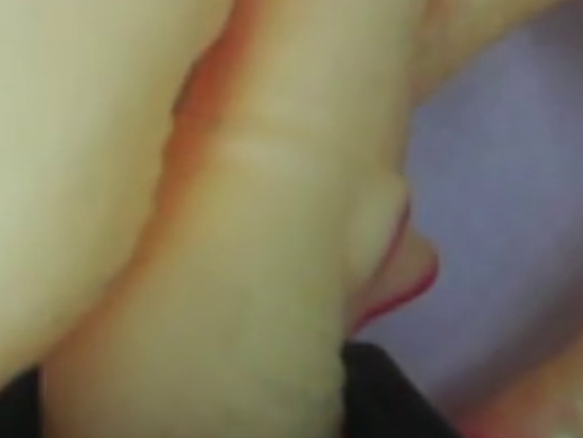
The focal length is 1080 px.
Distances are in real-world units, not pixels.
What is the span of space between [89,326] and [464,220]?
0.263 ft

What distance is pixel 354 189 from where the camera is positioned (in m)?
0.10

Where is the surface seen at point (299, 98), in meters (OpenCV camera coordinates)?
(0.001, -0.011, 0.100)

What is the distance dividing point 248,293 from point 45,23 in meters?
0.03

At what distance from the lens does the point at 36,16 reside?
0.07 meters

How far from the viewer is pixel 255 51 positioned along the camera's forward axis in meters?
0.10

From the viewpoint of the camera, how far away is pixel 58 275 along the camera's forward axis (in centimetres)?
7.7

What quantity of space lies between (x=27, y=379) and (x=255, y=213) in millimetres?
28

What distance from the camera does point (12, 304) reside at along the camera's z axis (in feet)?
0.24

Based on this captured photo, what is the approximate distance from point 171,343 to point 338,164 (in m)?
0.02

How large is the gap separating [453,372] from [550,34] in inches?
2.02

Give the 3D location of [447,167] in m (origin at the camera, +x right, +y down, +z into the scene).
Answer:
(0.022, -0.008, 0.158)

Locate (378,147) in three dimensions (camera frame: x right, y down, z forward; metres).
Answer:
(0.008, -0.007, 0.107)

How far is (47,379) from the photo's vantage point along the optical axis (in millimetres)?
96

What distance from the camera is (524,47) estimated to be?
16.0cm

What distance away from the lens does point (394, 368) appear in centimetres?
11.3

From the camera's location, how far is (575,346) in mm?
161
